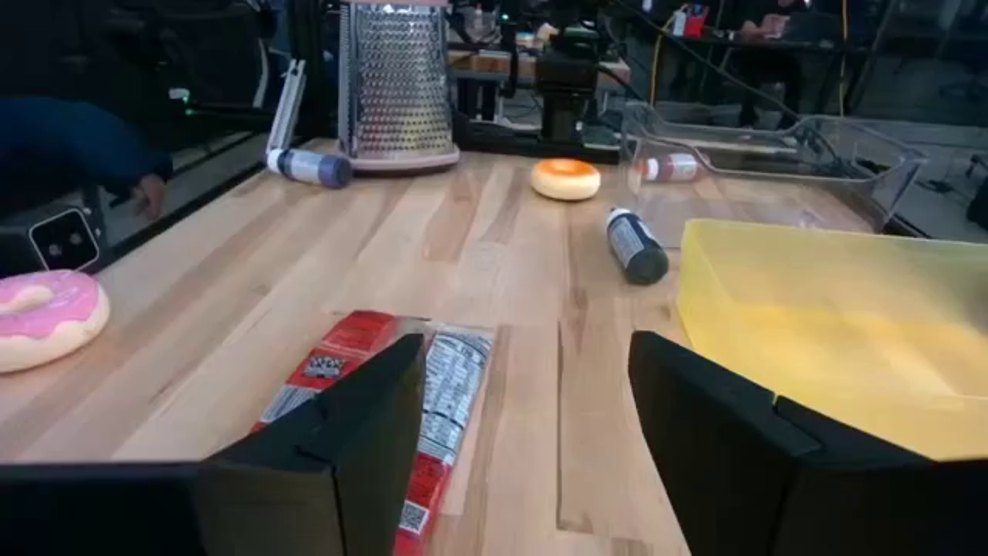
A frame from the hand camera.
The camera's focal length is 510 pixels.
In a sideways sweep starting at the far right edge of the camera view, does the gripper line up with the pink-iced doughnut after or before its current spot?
after
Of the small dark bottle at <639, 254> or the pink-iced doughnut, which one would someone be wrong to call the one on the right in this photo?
the pink-iced doughnut
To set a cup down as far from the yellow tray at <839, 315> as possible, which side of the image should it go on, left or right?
left
